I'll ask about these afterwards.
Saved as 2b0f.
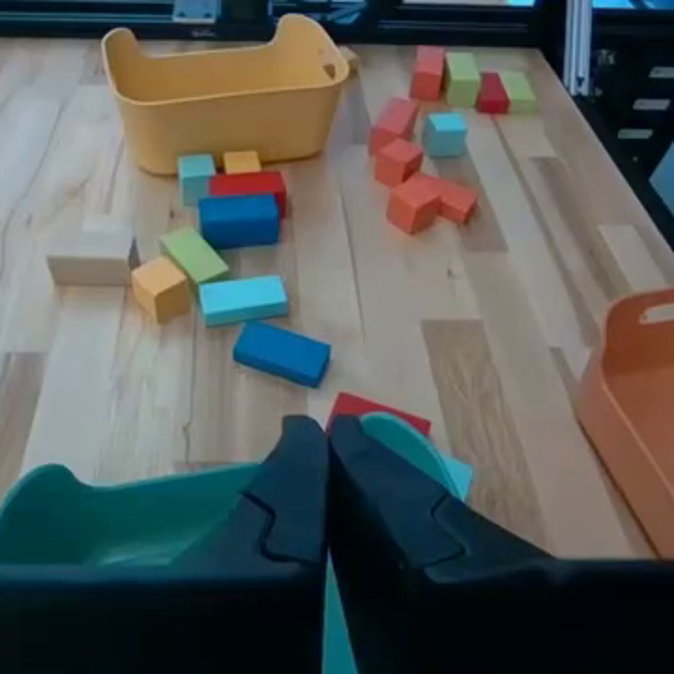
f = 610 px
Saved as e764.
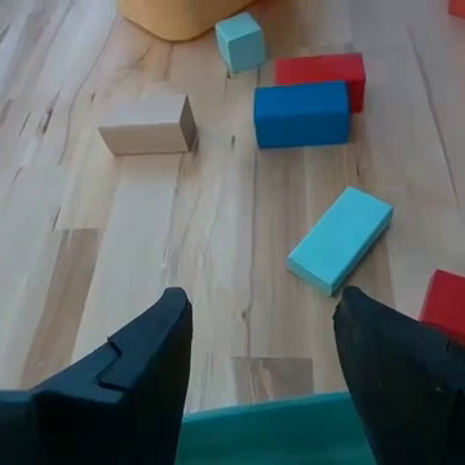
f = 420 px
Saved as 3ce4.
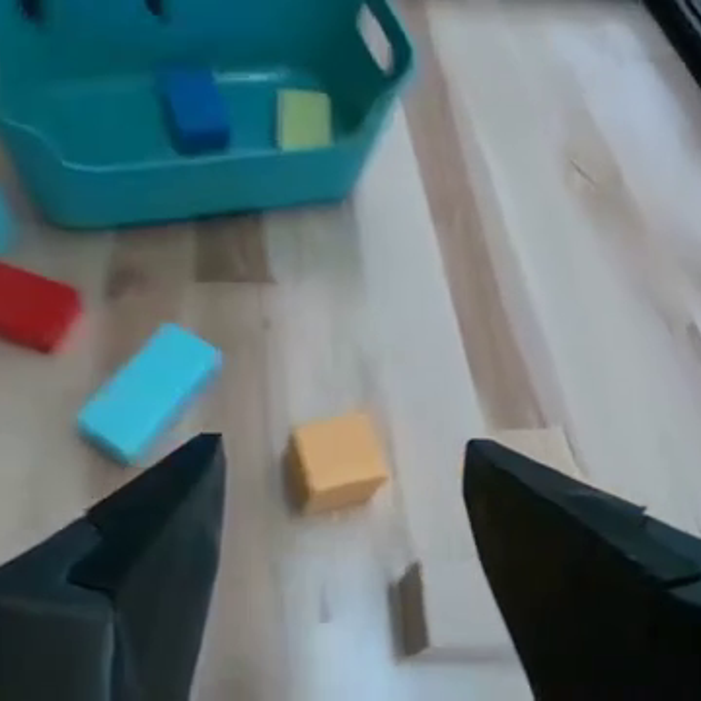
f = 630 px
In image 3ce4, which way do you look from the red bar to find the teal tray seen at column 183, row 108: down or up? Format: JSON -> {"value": "up"}
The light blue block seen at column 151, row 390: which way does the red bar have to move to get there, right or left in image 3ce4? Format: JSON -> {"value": "right"}
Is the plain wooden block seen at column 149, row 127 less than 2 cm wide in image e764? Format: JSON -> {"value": false}
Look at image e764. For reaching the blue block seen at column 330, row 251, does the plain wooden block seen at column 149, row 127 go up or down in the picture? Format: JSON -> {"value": "down"}
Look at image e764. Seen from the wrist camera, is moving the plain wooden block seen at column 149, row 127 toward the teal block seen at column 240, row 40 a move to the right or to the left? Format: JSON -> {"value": "right"}
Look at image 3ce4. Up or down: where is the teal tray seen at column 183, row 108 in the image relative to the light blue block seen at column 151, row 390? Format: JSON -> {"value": "up"}
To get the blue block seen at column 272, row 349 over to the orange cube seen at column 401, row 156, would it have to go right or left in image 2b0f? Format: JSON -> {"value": "right"}
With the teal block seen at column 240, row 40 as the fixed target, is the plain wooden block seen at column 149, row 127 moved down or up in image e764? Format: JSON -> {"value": "up"}
